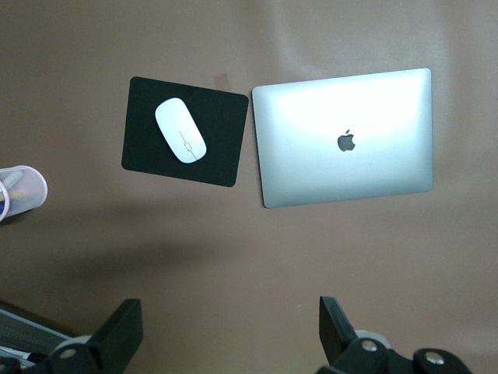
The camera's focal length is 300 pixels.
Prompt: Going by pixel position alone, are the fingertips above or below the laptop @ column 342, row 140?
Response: The fingertips appear below the laptop @ column 342, row 140 in the photo.

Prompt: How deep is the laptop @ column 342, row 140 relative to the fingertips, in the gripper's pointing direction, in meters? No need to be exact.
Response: About 0.37 meters, forward only.

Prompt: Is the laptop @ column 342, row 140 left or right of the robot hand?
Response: The laptop @ column 342, row 140? right.

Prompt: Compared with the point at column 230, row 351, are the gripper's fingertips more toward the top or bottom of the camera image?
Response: The gripper's fingertips are closer to the top edge than the point at column 230, row 351.

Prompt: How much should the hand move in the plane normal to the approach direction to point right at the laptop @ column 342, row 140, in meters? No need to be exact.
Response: You'd move 0.17 meters to the right and 0.12 meters up.

